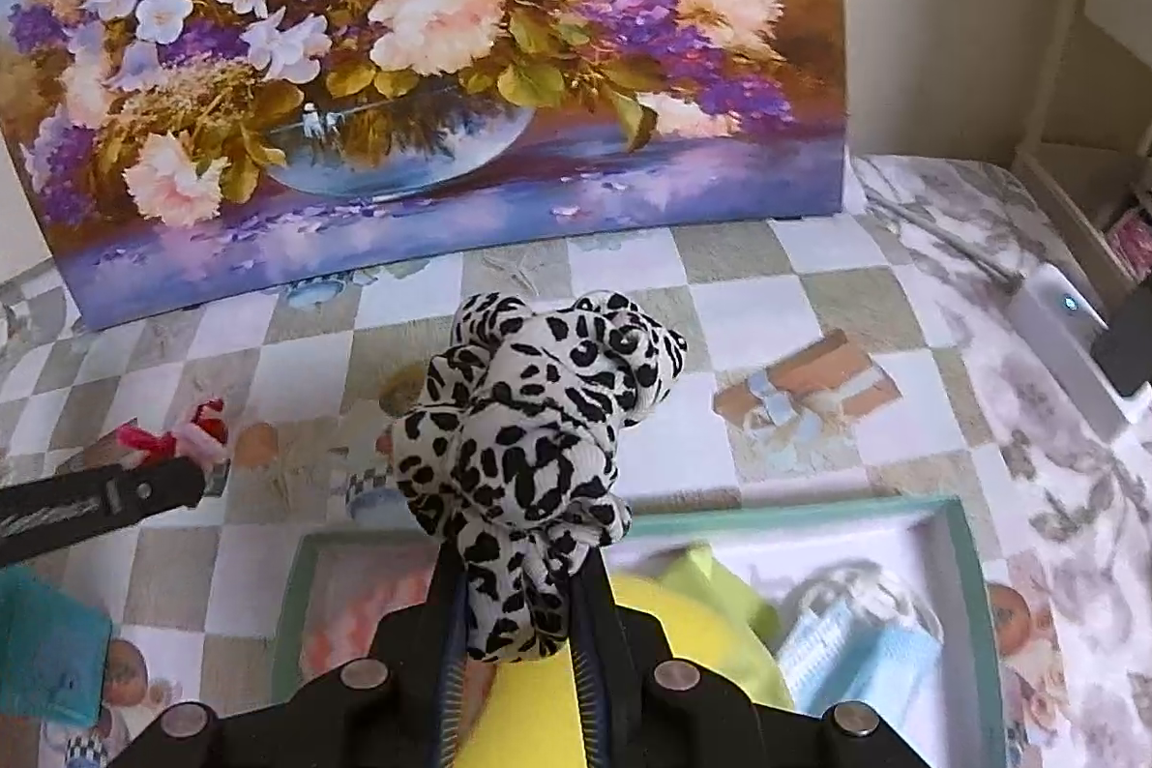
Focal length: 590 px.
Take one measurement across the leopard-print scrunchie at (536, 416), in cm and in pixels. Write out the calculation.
Real size ≈ 4.7 cm
Edges: (416, 403), (629, 523)
Size in pixels = √((629 - 416)² + (523 - 403)²) = 244 px
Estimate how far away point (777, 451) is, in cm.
26.2
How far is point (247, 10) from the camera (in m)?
0.268
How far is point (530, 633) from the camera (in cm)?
10.6
